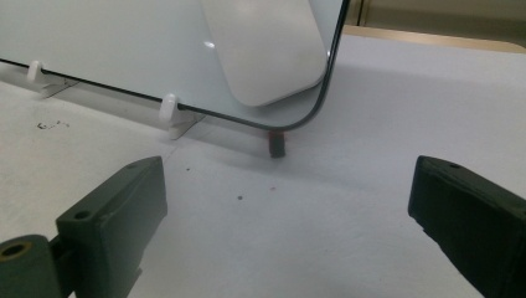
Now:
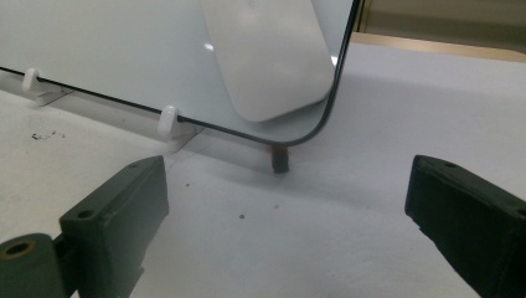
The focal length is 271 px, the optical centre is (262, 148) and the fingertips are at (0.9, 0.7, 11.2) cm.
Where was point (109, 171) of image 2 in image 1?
[113, 157]
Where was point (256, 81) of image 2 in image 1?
[252, 67]
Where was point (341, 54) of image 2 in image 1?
[333, 40]
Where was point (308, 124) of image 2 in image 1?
[303, 109]
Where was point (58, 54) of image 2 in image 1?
[62, 46]
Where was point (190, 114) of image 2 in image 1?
[190, 102]
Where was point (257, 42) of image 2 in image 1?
[253, 31]
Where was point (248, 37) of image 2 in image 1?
[245, 27]
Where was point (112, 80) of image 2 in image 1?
[114, 70]
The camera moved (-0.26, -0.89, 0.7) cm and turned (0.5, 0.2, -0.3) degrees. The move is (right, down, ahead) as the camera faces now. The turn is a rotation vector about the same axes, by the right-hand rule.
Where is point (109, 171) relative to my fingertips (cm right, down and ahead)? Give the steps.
Match in image 1: (113, 157)
Lens distortion: small, but the point shifts too little to triangulate reliably
Depth ~ 19.6 cm
Right of the camera = (x - centre x) * depth / focal length = (109 - 262) * 19.6 / 271 = -11.1 cm
Down from the camera = (y - centre y) * depth / focal length = (171 - 148) * 19.6 / 271 = 1.7 cm
Offset = (right, down, depth) - fingertips = (-11.1, 1.7, 19.6) - (0.9, 0.7, 11.2) = (-12.0, 1.0, 8.4) cm
Would closing now pinch that exact spot? no
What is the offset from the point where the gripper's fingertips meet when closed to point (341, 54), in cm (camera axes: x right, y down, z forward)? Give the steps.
Match in image 1: (333, 40)
Lens distortion: small
Without the rotation = (333, 40) rotated by (-0.5, -0.2, 0.3) degrees = (332, 43)
Shift in y = 43 - 54 = -11 px
Pixels from centre = 43 - 148 = -105 px
Depth = (focal length * move down - pixels from centre * move ahead) / shift = (271 * (-0.89) - (-105) * 0.7) / (-11) = (-241.19 - (-73.5)) / (-11) = -167.69 / (-11) = 15.2 cm
Right of the camera = (x - centre x) * depth / focal length = (341 - 262) * 15.2 / 271 = 4.4 cm
Down from the camera = (y - centre y) * depth / focal length = (54 - 148) * 15.2 / 271 = -5.3 cm
Offset = (right, down, depth) - fingertips = (4.4, -5.3, 15.2) - (0.9, 0.7, 11.2) = (3.5, -6.0, 4.0) cm
Would closing now pinch that exact spot? no
